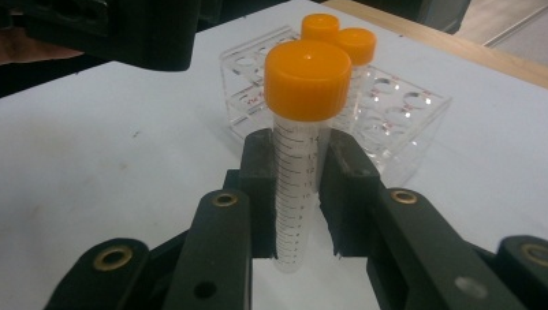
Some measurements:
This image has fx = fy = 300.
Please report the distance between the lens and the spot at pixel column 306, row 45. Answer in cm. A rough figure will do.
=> 7 centimetres or so.
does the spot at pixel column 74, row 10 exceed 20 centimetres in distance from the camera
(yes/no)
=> no
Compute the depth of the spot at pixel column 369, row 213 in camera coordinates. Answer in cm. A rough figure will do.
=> Roughly 8 centimetres from the viewpoint.
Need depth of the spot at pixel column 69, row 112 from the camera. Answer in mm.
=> I'd say 305 millimetres.
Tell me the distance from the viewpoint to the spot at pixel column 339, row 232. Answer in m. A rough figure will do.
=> Somewhere near 0.08 metres.
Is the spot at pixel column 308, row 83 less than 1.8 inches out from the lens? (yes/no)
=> no
